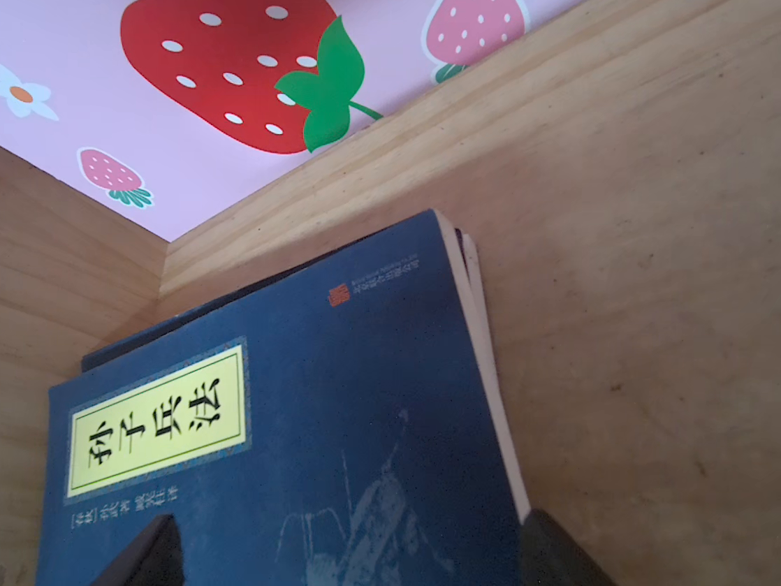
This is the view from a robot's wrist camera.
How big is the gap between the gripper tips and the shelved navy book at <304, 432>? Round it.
Approximately 0.05 m.

